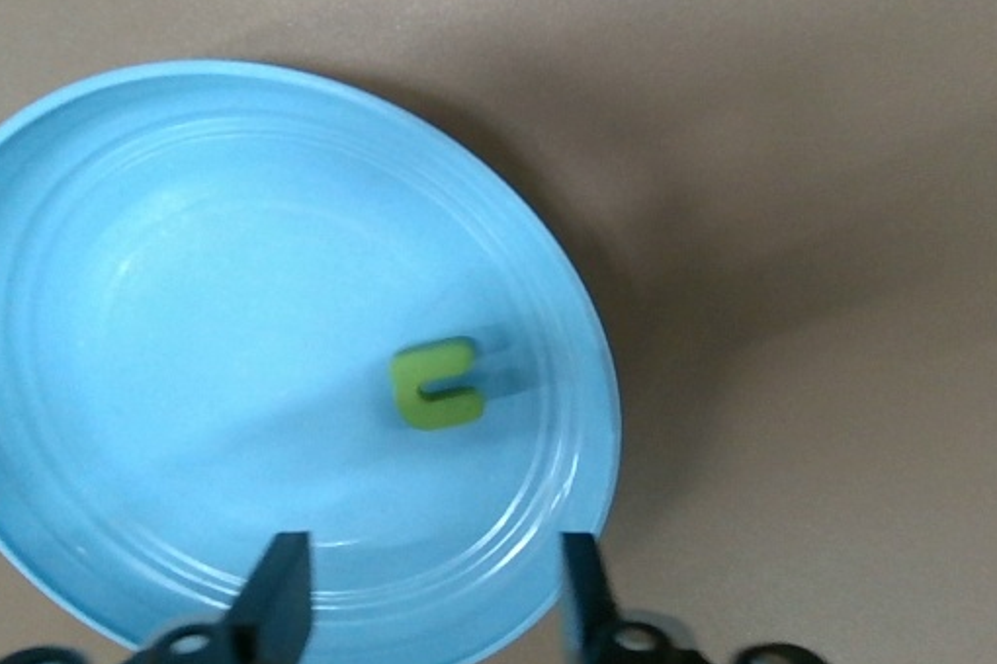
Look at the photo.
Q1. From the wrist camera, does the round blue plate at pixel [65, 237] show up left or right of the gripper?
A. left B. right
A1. A

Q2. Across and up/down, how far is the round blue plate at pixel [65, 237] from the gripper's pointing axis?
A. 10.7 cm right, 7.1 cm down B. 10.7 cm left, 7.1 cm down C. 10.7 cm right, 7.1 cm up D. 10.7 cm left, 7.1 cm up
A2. D

